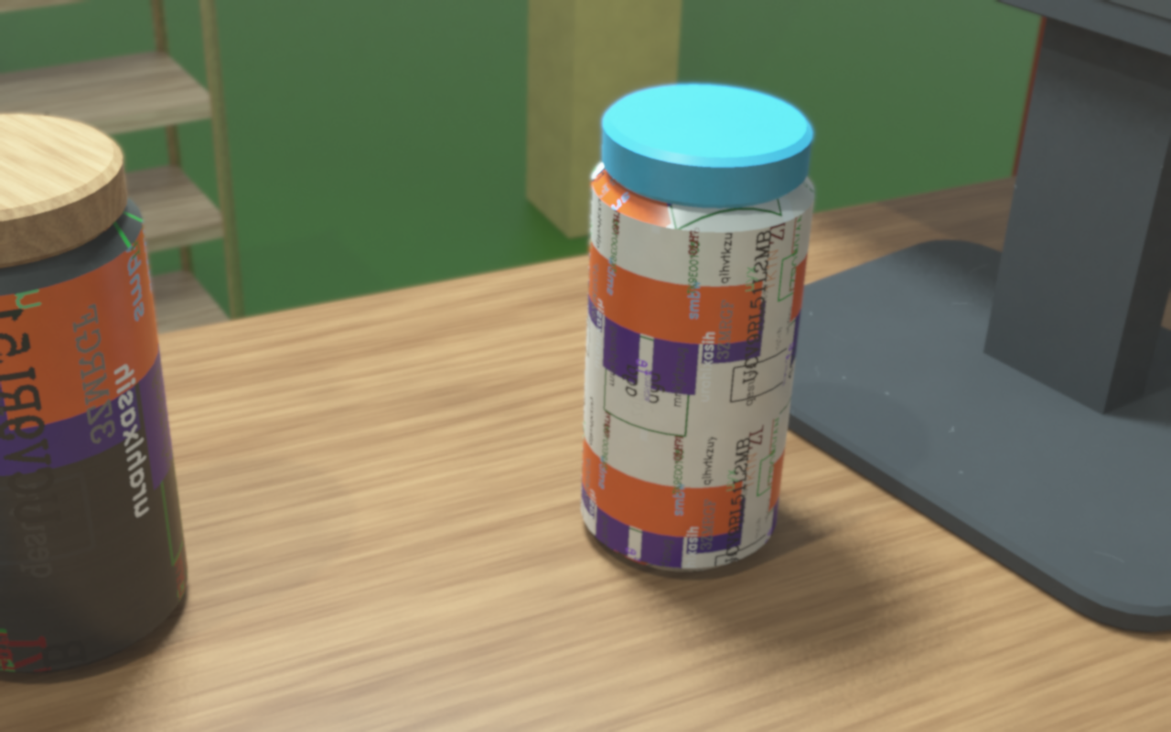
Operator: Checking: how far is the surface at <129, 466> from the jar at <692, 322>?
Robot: 0.159 metres
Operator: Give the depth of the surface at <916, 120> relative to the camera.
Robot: 3.304 metres
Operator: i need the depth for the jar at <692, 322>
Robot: 0.424 metres
